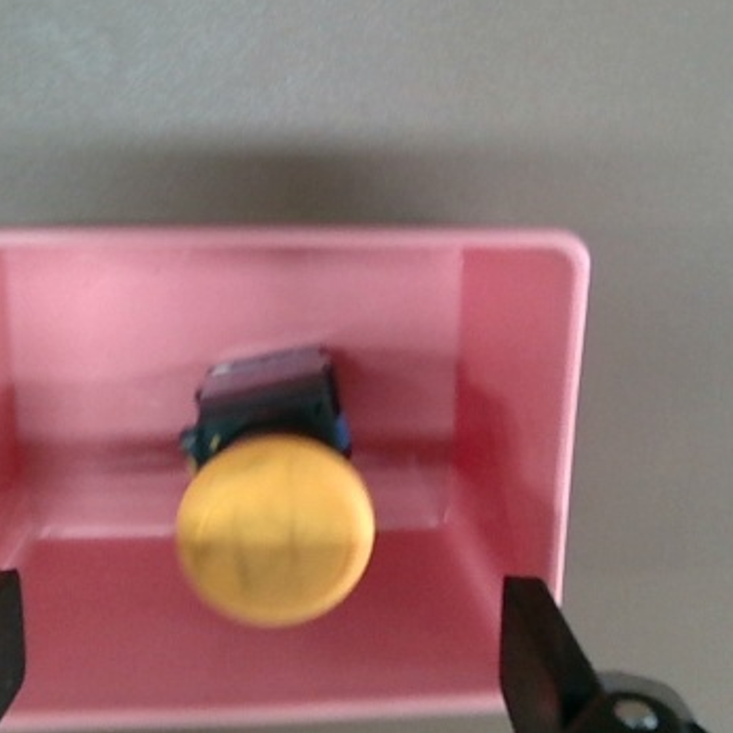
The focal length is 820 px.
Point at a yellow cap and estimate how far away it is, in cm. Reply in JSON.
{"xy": [272, 512], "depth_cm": 15.5}
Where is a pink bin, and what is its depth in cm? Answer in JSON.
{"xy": [30, 361], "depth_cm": 22.5}
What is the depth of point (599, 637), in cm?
26.3
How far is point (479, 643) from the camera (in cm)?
20.6
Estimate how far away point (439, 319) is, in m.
0.233
